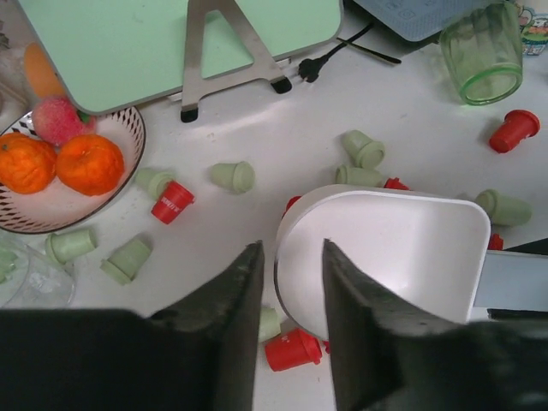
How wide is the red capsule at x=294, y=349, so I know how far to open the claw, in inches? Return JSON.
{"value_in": 1.1}
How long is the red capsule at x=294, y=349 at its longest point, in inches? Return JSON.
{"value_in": 1.9}
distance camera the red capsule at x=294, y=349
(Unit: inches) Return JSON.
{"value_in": 10.8}
